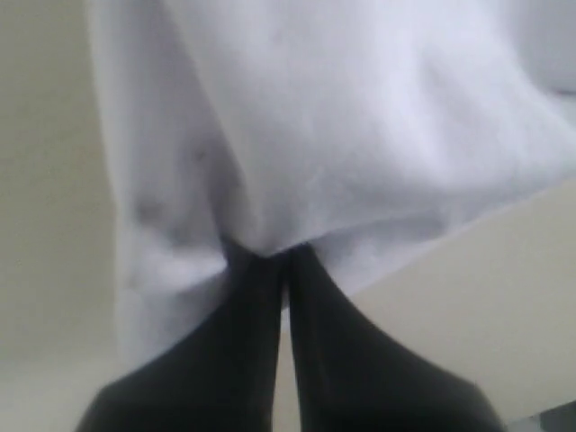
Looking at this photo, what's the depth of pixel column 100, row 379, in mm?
141
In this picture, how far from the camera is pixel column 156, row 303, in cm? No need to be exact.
13
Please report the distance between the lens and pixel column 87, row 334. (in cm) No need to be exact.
13
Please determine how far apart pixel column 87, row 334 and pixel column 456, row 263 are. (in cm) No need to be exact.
11
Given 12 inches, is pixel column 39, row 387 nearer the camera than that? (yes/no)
yes
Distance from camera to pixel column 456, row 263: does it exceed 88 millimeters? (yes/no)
yes
